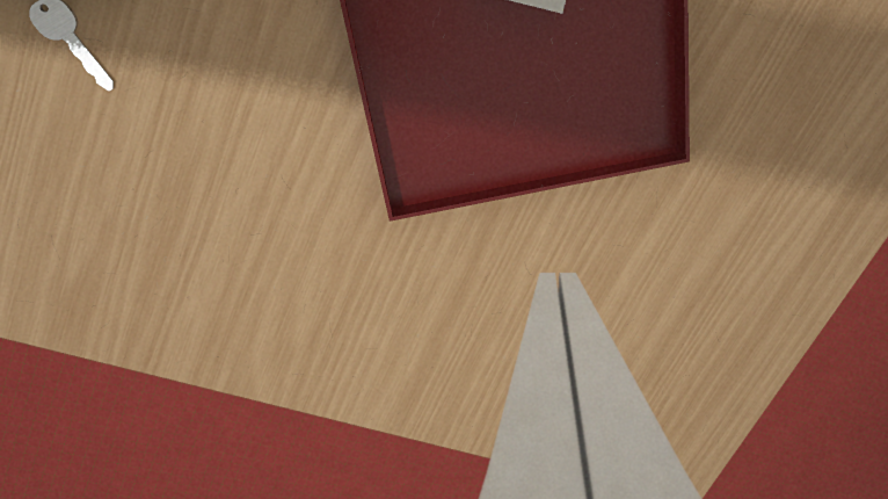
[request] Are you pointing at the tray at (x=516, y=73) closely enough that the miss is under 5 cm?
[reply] No
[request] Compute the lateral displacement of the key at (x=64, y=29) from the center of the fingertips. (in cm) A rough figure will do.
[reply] 24 cm to the left
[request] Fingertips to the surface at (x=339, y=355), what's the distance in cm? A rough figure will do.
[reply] 36 cm
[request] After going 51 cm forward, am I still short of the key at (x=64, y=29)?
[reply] No
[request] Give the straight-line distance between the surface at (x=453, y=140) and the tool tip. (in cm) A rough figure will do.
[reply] 29 cm
